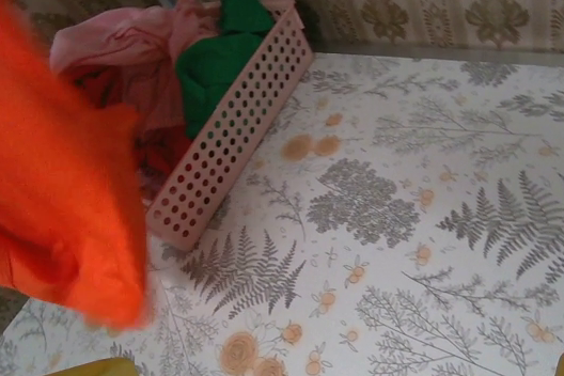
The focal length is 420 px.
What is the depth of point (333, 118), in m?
0.496
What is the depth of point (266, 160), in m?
0.504
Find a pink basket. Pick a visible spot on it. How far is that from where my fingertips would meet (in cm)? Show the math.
Where the fingertips would meet: pixel (348, 374), depth ≈ 9.3 cm
Pink basket: pixel (196, 188), depth ≈ 45.4 cm
Ahead = object depth − fingertip depth = 45.4 − 9.3 = 36.1 cm
Right of the fingertips ≈ -16.1 cm
Down from the fingertips ≈ -6.5 cm
Straight-line distance = √(ahead² + right² + down²) = √(36.1² + (-16.1)² + (-6.5)²) = 40.1 cm
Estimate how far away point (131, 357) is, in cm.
43.3
